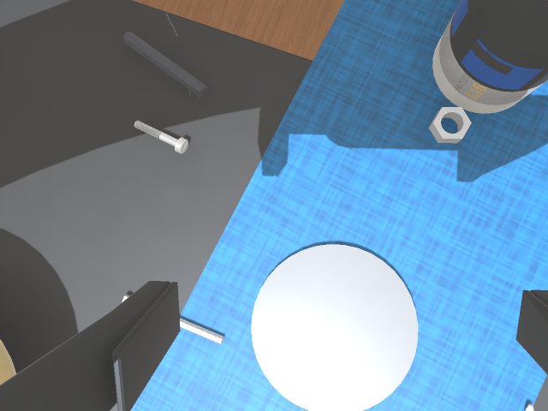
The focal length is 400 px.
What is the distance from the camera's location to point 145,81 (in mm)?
267

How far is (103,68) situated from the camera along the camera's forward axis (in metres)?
0.272

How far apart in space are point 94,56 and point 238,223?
0.147 meters

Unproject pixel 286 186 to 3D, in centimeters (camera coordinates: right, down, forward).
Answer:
(0.8, -1.2, 24.8)

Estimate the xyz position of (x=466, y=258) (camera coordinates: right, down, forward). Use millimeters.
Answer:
(114, 31, 230)

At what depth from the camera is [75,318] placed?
10.12 inches

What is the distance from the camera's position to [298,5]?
40.44 inches

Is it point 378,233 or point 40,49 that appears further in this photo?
point 40,49

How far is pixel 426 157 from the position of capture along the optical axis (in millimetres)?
238

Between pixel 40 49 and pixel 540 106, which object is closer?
pixel 540 106

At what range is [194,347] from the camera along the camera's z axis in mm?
245

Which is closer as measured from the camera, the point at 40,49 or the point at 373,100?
the point at 373,100

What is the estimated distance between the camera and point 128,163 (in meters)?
0.263

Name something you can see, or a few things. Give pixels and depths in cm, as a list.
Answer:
- nut (456, 117): 23.3 cm
- bolt (169, 139): 25.4 cm
- coaster (334, 329): 23.1 cm

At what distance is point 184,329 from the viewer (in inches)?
9.72

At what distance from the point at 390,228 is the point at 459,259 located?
0.044 m

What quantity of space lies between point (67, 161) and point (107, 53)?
0.076 metres

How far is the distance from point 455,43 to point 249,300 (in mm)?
183
